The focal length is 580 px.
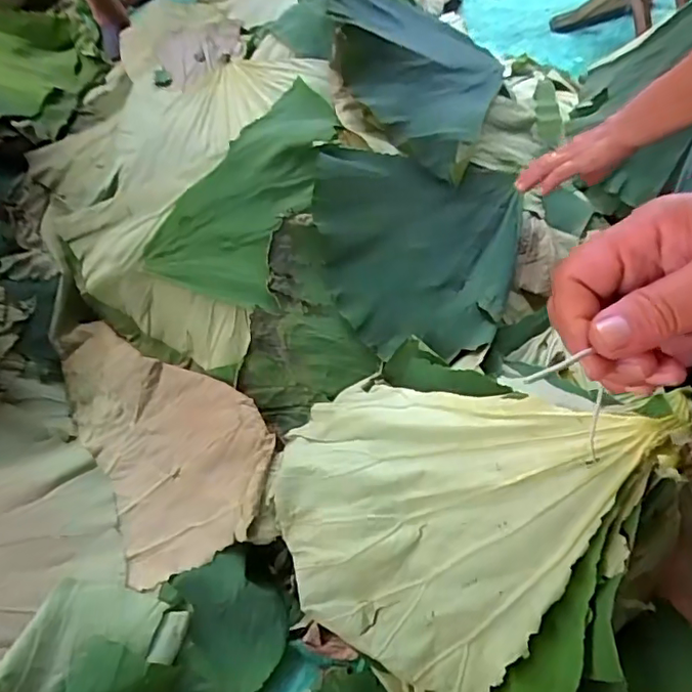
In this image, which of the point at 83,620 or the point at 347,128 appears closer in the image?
the point at 83,620

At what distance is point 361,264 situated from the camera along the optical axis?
28.78 inches

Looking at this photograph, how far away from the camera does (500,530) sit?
1.619 ft

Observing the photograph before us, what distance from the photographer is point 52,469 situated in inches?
27.22

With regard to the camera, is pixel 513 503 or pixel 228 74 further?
pixel 228 74

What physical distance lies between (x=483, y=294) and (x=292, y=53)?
47.1 cm

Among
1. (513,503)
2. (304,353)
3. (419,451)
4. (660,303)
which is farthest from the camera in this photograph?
(304,353)

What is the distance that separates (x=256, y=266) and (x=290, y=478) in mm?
272

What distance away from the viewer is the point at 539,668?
520mm

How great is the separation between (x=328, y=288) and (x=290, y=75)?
0.346 meters

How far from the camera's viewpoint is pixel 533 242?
0.829 meters

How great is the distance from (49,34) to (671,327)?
156.0 centimetres

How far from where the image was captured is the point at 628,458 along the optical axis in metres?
0.439

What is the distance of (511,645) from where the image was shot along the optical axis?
1.636ft

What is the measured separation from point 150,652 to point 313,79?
2.447ft

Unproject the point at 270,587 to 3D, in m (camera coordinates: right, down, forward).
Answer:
(-0.082, 0.264, 0.630)

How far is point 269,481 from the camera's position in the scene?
0.632 metres

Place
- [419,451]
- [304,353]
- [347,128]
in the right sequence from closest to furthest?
[419,451], [304,353], [347,128]

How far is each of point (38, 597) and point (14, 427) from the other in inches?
10.35

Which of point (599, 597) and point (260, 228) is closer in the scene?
point (599, 597)

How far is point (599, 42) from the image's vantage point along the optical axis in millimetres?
1308

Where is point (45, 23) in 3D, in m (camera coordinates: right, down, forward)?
(-0.689, -0.740, 1.328)

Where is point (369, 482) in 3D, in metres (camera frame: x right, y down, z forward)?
(0.022, 0.131, 0.553)
